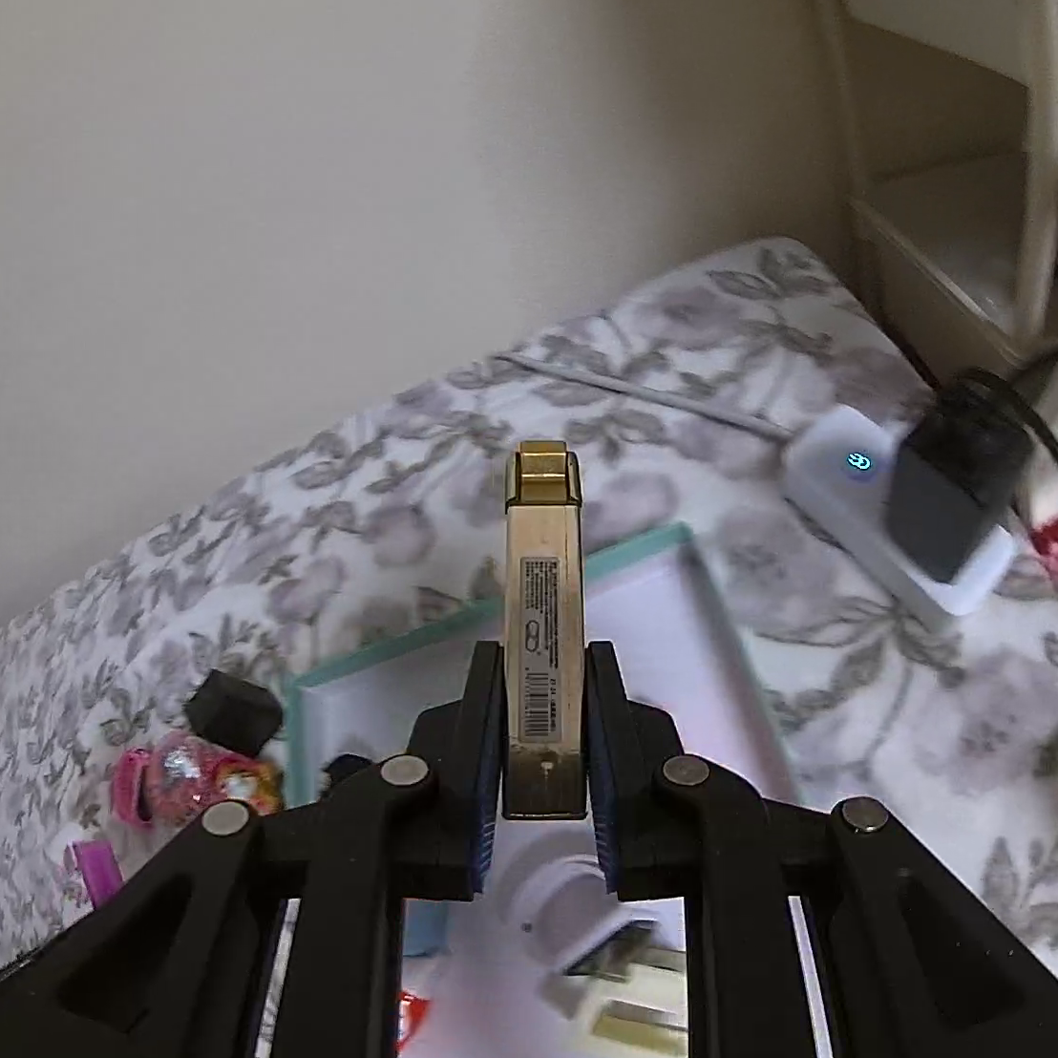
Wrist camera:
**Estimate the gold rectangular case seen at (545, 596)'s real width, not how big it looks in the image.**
1.5 cm

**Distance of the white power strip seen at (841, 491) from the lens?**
23.4 cm

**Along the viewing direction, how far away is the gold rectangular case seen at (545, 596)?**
11.3 cm

